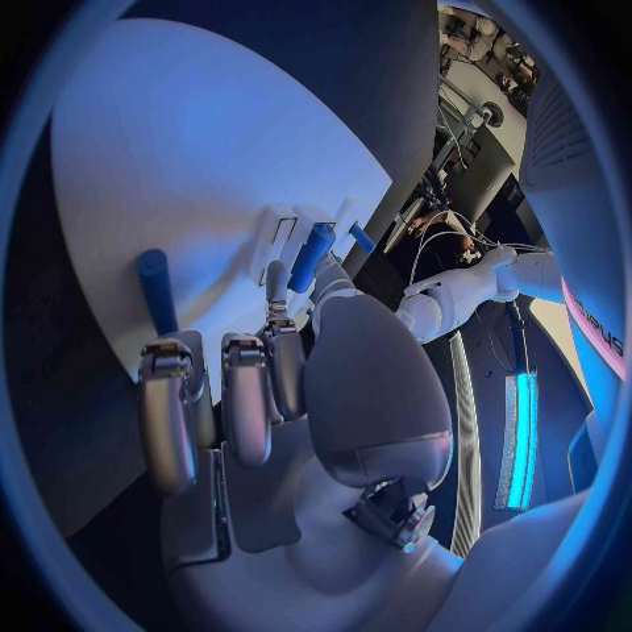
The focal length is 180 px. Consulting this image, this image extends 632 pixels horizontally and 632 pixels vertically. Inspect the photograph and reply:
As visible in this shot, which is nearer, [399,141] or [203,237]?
[203,237]

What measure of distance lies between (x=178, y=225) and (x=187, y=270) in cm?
2.6

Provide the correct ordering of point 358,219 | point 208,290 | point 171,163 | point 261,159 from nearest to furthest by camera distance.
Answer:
point 171,163
point 261,159
point 208,290
point 358,219

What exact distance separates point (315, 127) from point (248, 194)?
0.06 m

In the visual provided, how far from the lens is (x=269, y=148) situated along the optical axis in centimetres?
7.9

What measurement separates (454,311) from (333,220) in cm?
33.1

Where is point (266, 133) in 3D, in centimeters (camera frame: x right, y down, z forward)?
(-2.3, -7.5, 7.1)

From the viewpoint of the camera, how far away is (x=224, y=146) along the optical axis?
6.1 centimetres

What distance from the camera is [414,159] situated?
305 mm

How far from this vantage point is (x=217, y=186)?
0.236ft

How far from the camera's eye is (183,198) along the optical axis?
0.201 ft

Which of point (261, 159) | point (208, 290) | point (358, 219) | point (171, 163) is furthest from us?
point (358, 219)

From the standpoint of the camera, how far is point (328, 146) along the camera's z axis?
11.0 cm

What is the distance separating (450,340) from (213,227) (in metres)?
4.11

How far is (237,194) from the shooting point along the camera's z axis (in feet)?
0.28

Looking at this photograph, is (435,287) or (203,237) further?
(435,287)

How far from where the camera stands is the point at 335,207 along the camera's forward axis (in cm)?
18.3

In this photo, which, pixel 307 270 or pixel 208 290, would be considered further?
pixel 307 270

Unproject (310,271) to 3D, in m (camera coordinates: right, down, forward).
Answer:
(-0.001, -0.033, 0.164)

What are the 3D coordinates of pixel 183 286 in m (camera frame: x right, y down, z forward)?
(-0.079, -0.014, 0.092)

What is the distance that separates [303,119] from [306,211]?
0.06 m

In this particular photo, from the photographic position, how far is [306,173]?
0.374 ft

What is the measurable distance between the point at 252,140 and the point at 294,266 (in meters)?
0.10
